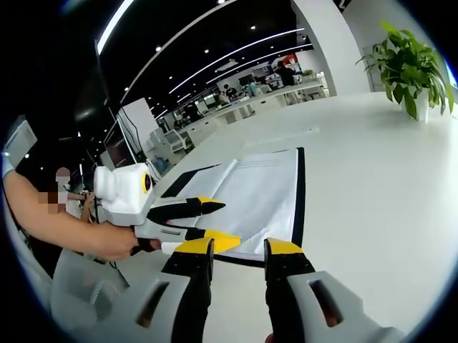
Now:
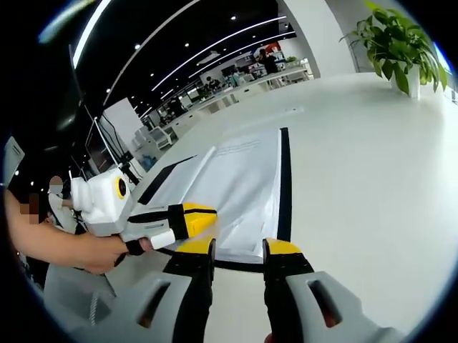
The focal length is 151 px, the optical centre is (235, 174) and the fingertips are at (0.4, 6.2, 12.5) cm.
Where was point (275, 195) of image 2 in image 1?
[290, 210]
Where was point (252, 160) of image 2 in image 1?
[271, 176]
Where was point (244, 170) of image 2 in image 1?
[264, 184]
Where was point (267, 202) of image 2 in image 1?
[285, 216]
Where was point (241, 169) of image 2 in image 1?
[261, 183]
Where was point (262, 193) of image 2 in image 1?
[280, 208]
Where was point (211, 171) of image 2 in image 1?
[233, 182]
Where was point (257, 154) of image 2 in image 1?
[275, 171]
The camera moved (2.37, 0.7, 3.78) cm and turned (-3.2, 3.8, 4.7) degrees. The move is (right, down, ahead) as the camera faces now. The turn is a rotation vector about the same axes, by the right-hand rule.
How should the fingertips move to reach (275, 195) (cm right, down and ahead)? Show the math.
In image 1: (290, 210)
Lens distortion: small
With the camera's turn undone = (290, 210) rotated by (3.2, -3.8, -4.7) degrees = (281, 196)
Shift in x = 281 − 275 = 6 px, too small to triangulate
Depth by eye ≈ 18.6 cm
Right of the camera ≈ 5.1 cm
Down from the camera ≈ 2.6 cm
From the fingertips = (right, down, depth) − fingertips = (5.1, 2.6, 18.6) − (0.4, 6.2, 12.5) = (4.7, -3.6, 6.1) cm
If I closed now, would that point be between the fingertips? no
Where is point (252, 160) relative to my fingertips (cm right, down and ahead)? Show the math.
In image 1: (271, 176)
Lens distortion: small
With the camera's turn undone = (271, 176) rotated by (3.2, -3.8, -4.7) degrees = (260, 165)
Shift in x = 260 − 252 = 8 px, too small to triangulate
Depth by eye ≈ 28.3 cm
Right of the camera = (x − centre x) × depth ÷ focal length = (252 − 235) × 28.3 ÷ 151 = 3.2 cm
Down from the camera = (y − centre y) × depth ÷ focal length = (160 − 174) × 28.3 ÷ 151 = -2.6 cm
From the fingertips = (right, down, depth) − fingertips = (3.2, -2.6, 28.3) − (0.4, 6.2, 12.5) = (2.8, -8.8, 15.8) cm
If I closed now, would that point be between the fingertips? no
